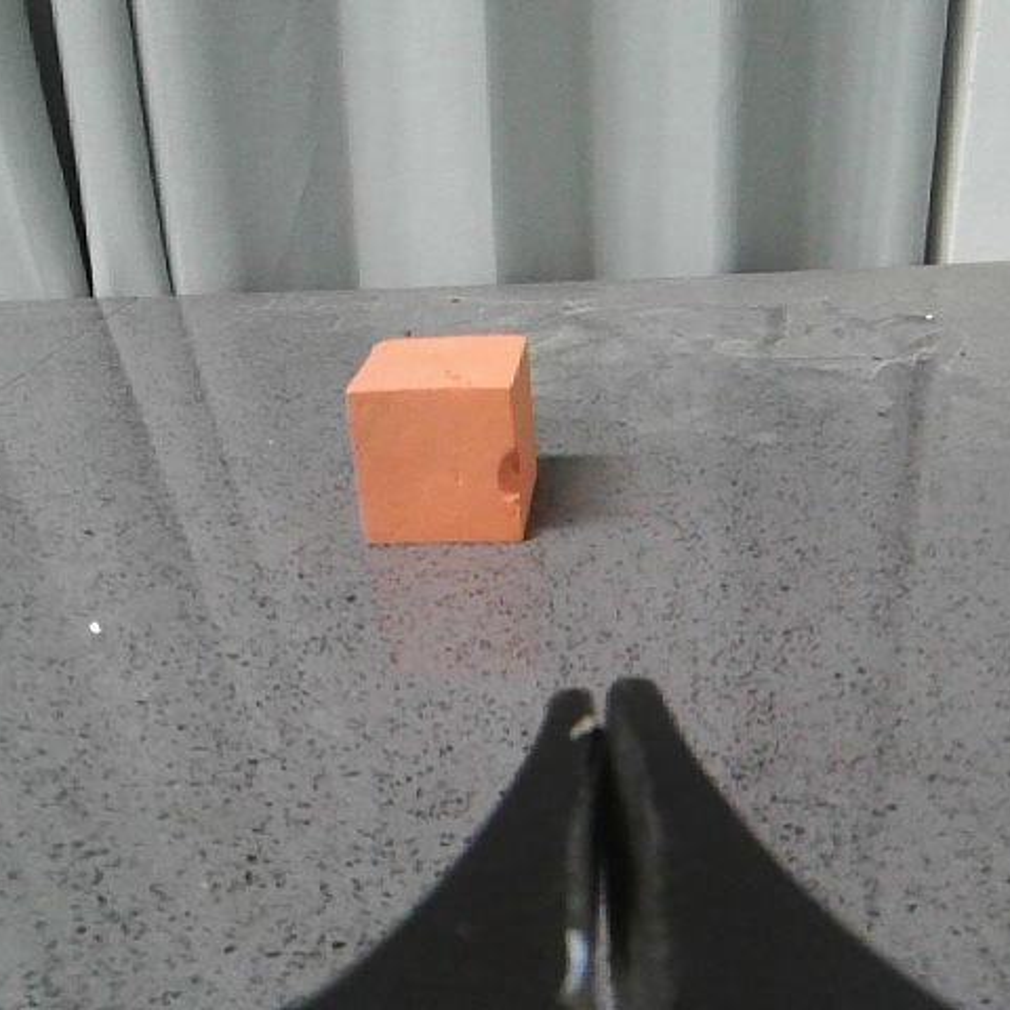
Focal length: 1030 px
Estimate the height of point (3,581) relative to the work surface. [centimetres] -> Relative to the work surface, the height of point (3,581) is 0.0 cm.
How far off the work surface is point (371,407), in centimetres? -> Measured up from the work surface, point (371,407) is at 5.5 cm.
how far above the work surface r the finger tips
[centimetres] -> The tool tip's height over the work surface is 10.6 cm.
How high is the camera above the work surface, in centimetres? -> The camera is 18.5 cm above the work surface.
